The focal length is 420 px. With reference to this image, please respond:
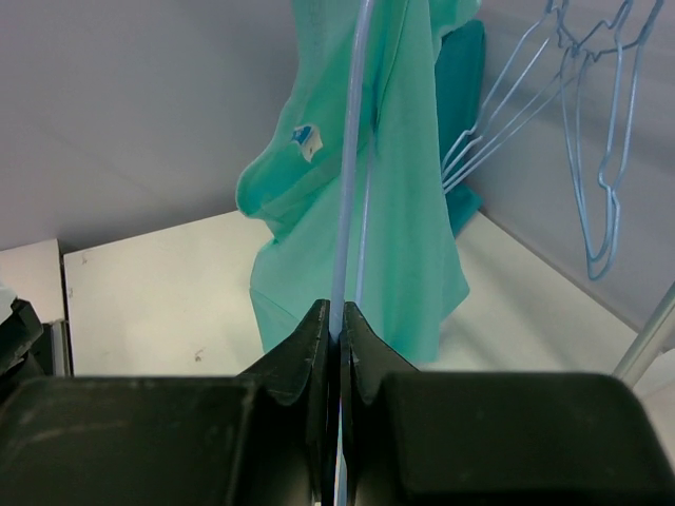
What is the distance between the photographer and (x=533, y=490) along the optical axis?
2.8 cm

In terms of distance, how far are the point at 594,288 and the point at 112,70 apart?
2.586 ft

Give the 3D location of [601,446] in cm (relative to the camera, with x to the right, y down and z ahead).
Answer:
(1.9, 1.4, 3.0)

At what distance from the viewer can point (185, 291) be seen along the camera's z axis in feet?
1.98

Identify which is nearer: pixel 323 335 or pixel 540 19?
pixel 323 335

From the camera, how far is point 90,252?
658mm

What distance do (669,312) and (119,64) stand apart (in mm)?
712

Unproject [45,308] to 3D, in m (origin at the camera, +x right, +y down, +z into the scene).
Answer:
(-0.394, 0.078, 0.562)

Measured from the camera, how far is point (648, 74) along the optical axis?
20.38 inches

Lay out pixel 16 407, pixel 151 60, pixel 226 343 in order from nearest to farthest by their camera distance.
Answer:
pixel 16 407 < pixel 226 343 < pixel 151 60

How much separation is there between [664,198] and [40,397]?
2.272ft

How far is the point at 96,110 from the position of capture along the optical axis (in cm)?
58.5

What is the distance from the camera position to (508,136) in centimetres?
71.6

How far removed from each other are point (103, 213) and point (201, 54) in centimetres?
30.1

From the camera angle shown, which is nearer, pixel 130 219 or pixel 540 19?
pixel 540 19

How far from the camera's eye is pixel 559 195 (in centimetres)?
67.5

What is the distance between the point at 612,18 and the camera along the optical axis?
1.716ft

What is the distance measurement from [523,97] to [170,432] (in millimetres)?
773

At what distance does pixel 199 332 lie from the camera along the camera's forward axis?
54.9 centimetres

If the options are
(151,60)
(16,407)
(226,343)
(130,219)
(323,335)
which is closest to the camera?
(16,407)

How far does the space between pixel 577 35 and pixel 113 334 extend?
75.0 centimetres

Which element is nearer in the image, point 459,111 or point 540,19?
point 540,19

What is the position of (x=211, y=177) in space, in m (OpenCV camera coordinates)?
(-0.217, -0.131, 0.736)
